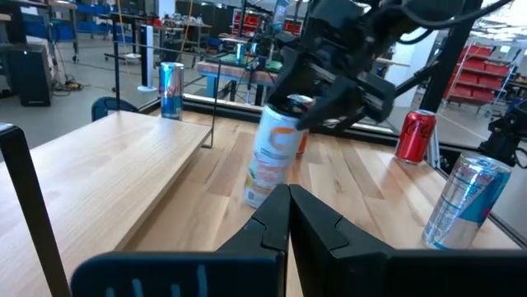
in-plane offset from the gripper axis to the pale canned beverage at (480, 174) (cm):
right 23.7, down 7.3
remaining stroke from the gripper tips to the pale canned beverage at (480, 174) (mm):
181
